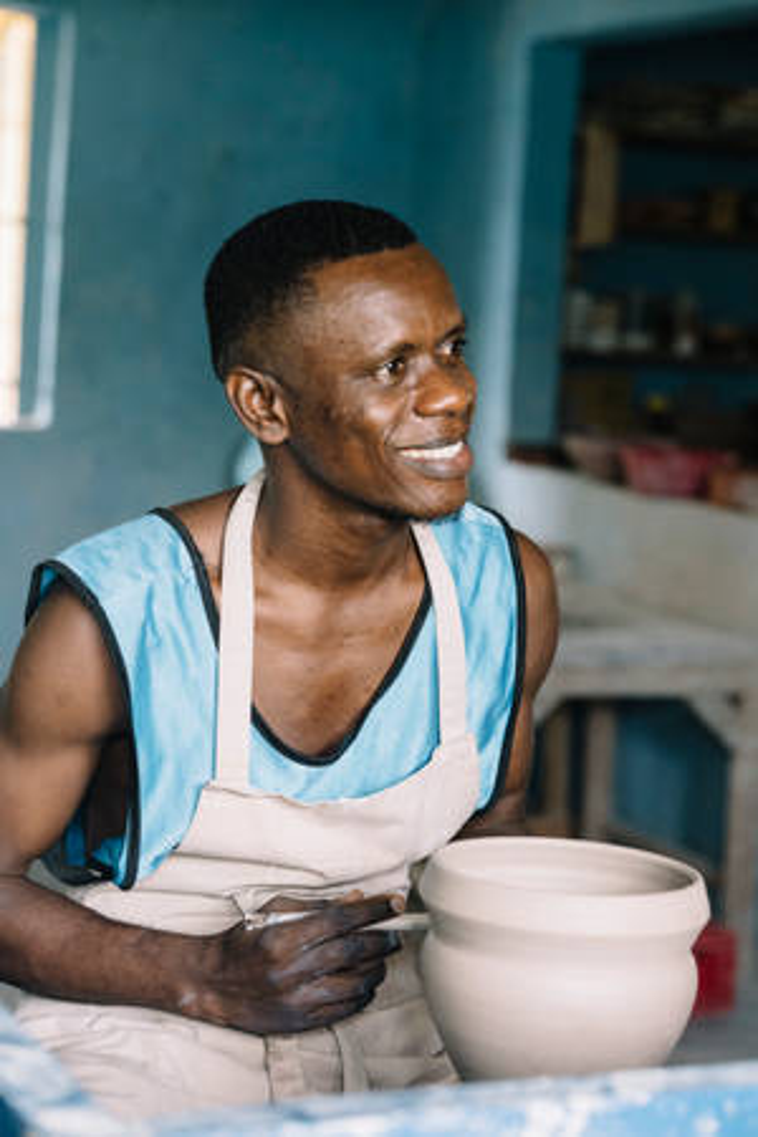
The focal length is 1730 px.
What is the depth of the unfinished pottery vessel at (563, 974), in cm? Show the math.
Endpoints: (420, 962), (696, 963)
Physical span ~ 20.5 cm
Apparent span = sqrt((696 - 420)**2 + (963 - 962)**2) = 276 px
Depth = focal length * physical span / apparent span = 1730 * 20.5 / 276 = 128.5 cm
